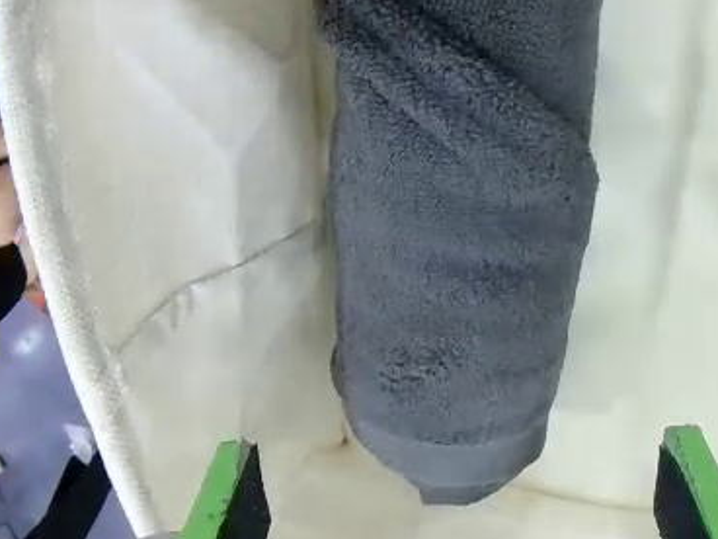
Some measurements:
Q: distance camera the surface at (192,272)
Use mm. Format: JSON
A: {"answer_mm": 221}
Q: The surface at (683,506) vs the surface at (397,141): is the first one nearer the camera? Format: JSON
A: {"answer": true}
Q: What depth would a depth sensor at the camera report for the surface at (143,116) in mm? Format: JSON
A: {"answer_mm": 183}
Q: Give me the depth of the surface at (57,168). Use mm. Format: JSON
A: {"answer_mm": 161}
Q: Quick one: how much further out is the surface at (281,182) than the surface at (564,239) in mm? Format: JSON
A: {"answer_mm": 51}
